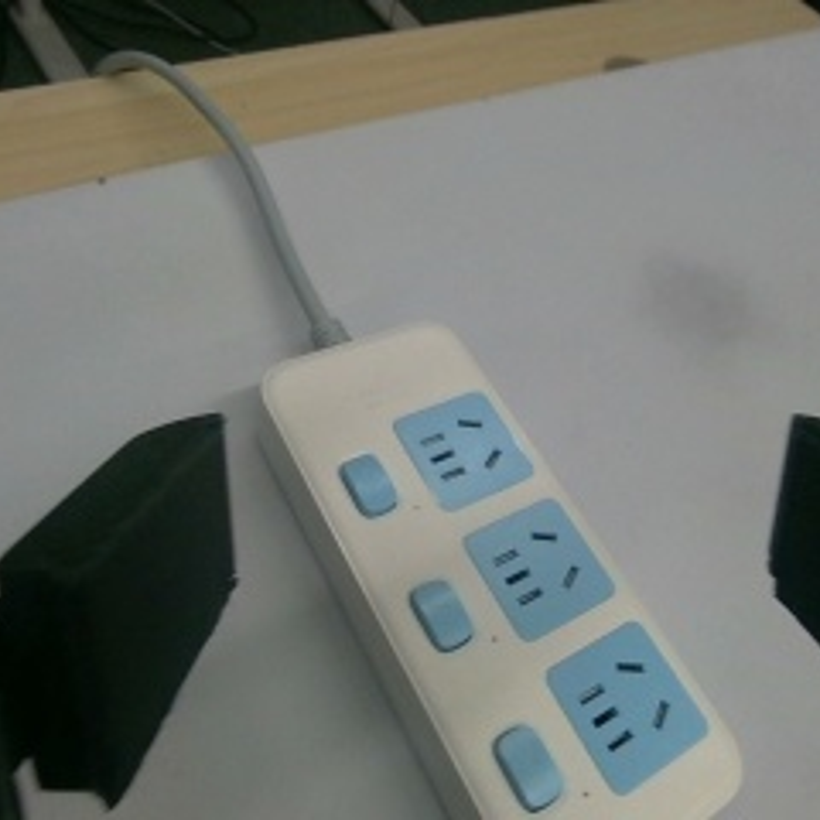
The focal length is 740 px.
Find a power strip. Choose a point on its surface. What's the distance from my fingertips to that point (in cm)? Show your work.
Where the fingertips would meet: at (500, 459), depth ~ 11.4 cm
Power strip: at (562, 722), depth ~ 18.6 cm
Ahead = object depth - fingertip depth = 18.6 - 11.4 = 7.2 cm
Right of the fingertips ~ 2.2 cm
Down from the fingertips ~ 7.1 cm
Distance = sqrt(ahead**2 + right**2 + down**2) = sqrt(7.2**2 + 2.2**2 + 7.1**2) = 10.3 cm
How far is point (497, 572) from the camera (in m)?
0.205
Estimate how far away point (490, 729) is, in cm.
18.2
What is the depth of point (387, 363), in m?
0.238
